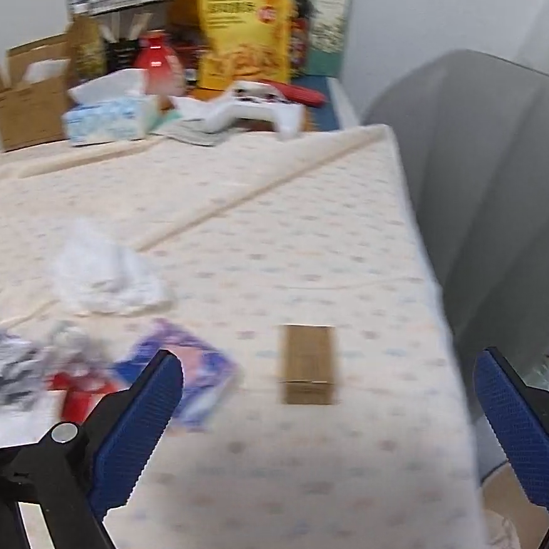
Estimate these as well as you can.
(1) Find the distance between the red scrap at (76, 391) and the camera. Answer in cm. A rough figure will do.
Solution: Approx. 20 cm.
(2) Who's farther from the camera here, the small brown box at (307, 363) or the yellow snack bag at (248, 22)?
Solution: The yellow snack bag.
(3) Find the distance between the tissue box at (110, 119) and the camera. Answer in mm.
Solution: Approx. 481 mm.
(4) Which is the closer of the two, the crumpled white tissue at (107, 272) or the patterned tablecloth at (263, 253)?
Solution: The crumpled white tissue.
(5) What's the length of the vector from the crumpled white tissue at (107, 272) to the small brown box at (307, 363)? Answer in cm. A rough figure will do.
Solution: Approx. 16 cm.
